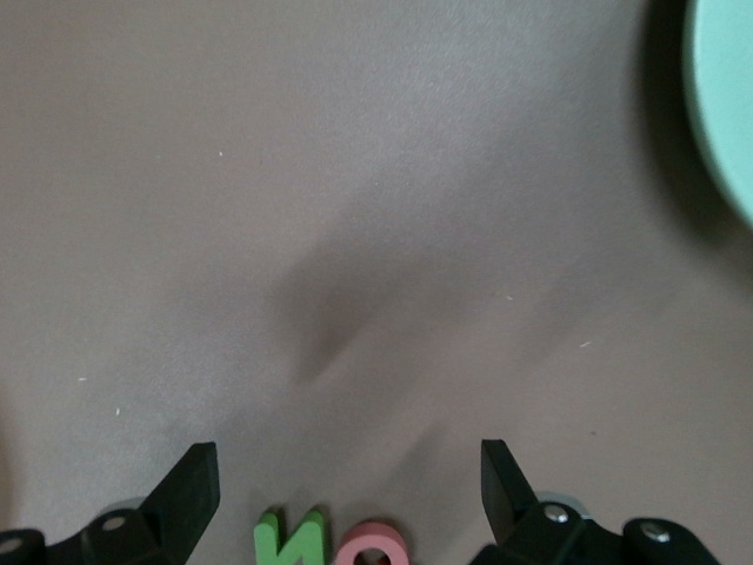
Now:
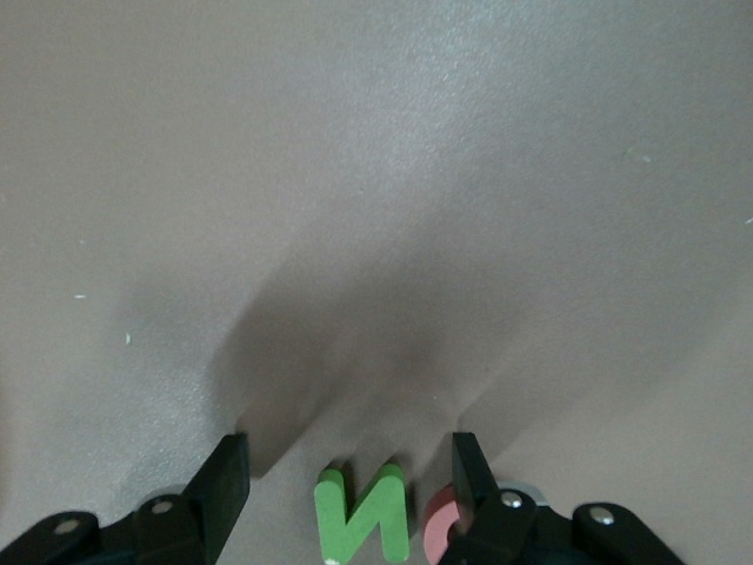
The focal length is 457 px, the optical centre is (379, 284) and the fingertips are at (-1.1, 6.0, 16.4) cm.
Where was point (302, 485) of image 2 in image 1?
[246, 524]
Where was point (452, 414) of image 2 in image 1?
[361, 476]
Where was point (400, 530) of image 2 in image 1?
[317, 561]
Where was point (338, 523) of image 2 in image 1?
[271, 554]
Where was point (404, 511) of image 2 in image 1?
[321, 547]
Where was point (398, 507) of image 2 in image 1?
[316, 545]
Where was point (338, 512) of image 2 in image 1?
[271, 547]
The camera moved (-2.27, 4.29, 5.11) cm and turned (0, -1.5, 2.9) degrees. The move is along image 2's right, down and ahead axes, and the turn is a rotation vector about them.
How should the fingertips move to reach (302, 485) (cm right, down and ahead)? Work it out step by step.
Same point in image 1: (246, 524)
Lens distortion: small
Corrected for the turn = (246, 524) rotated by (0, 1.5, -2.9) degrees = (271, 528)
Disparity in y = 528 - 485 = 43 px
Pixels from centre = 528 - 284 = 244 px
Depth = (focal length * move down - pixels from centre * move ahead) / disparity = (457 * 4.29 - 244 * 5.11) / 43 = (1960.53 - 1246.84) / 43 = 713.69 / 43 = 16.6 cm
Right of the camera = (x - centre x) * depth / focal length = (302 - 379) * 16.6 / 457 = -2.8 cm
Down from the camera = (y - centre y) * depth / focal length = (485 - 284) * 16.6 / 457 = 7.3 cm
Offset = (right, down, depth) - fingertips = (-2.8, 7.3, 16.6) - (-1.1, 6.0, 16.4) = (-1.7, 1.3, 0.2) cm
Between the fingers? maybe
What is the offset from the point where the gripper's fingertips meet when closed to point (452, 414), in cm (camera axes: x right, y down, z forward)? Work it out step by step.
Same point in image 1: (361, 476)
Lens distortion: small
Corrected for the turn = (361, 476) rotated by (0, 1.5, -2.9) degrees = (383, 476)
Disparity in x = 383 - 452 = -69 px
Pixels from centre = 383 - 379 = 4 px
Depth = (focal length * move right - pixels from centre * move ahead) / disparity = (457 * (-2.27) - 4 * 5.11) / (-69) = (-1037.39 - 20.44) / (-69) = -1057.83 / (-69) = 15.3 cm
Right of the camera = (x - centre x) * depth / focal length = (452 - 379) * 15.3 / 457 = 2.4 cm
Down from the camera = (y - centre y) * depth / focal length = (414 - 284) * 15.3 / 457 = 4.4 cm
Offset = (right, down, depth) - fingertips = (2.4, 4.4, 15.3) - (-1.1, 6.0, 16.4) = (3.5, -1.6, -1.1) cm
Between the fingers? maybe
